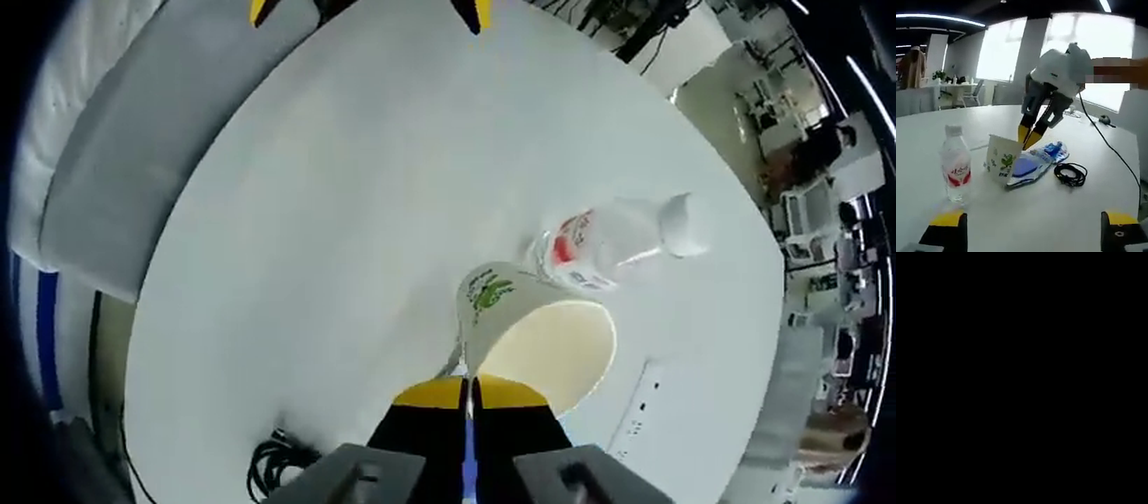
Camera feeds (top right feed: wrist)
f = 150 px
* **the paper cup located at (1002, 159) est. width (mm):** 51
